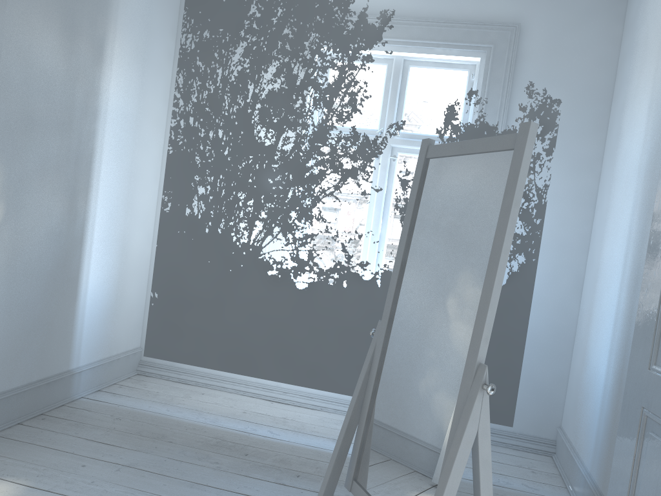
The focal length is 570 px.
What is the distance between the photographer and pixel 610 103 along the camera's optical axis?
11.0 ft

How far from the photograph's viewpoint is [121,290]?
3.67 metres

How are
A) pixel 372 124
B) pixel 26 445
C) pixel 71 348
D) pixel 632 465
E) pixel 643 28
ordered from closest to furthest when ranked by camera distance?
pixel 632 465, pixel 26 445, pixel 643 28, pixel 71 348, pixel 372 124

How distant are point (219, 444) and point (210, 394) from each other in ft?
2.69

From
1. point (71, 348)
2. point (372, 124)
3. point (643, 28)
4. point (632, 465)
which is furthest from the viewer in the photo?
point (372, 124)

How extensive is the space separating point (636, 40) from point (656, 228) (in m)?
1.74

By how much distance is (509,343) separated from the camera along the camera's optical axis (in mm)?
2989

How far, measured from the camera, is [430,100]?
3.68 m

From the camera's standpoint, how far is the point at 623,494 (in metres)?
1.75

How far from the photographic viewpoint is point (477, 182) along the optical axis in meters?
1.54

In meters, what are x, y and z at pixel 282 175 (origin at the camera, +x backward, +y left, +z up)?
(-3.22, 0.27, 0.46)

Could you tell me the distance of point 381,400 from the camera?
1760 mm

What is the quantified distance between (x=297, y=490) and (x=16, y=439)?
1.34 metres

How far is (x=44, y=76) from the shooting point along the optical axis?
2754mm

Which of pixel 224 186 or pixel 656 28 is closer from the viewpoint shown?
pixel 656 28

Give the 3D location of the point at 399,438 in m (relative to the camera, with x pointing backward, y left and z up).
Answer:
(-1.63, -0.20, -0.51)

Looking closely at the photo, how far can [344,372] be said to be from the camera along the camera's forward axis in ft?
10.4

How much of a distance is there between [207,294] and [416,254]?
1.88 m

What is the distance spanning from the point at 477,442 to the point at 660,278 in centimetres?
81

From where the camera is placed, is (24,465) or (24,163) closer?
(24,465)

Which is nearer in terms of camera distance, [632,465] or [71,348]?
[632,465]

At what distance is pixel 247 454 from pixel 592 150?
2.59 metres

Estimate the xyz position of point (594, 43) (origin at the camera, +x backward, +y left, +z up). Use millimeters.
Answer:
(-3355, -1549, 1259)
